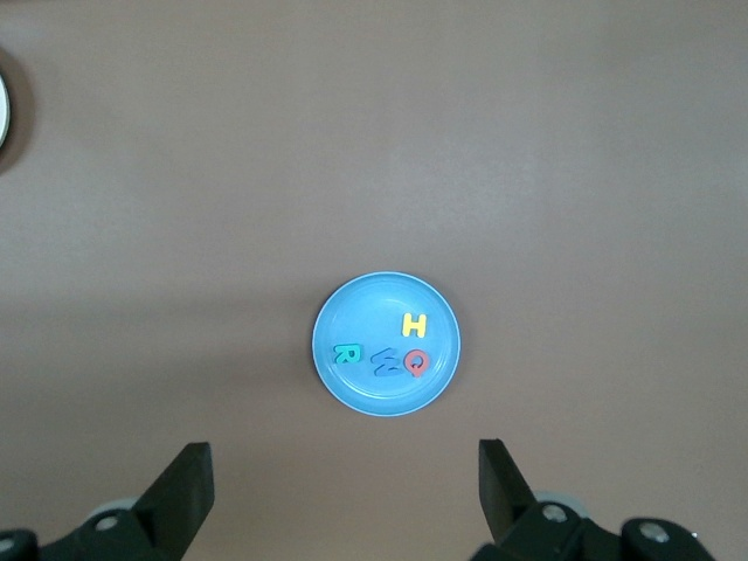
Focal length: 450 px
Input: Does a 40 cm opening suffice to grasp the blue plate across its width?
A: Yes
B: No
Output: A: Yes
